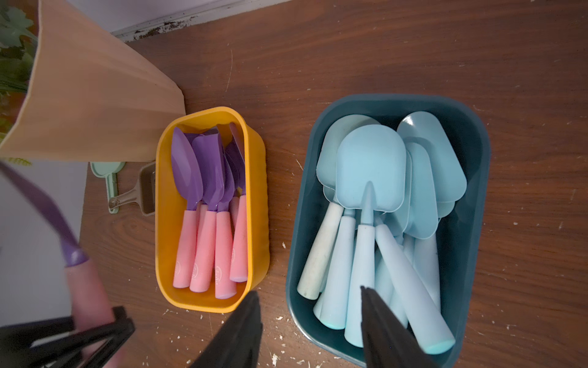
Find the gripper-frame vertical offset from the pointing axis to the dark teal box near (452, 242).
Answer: down by 52 mm
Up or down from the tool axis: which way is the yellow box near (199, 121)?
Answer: up
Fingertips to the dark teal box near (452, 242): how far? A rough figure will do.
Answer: 185 mm
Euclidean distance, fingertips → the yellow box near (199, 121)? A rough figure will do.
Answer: 300 mm
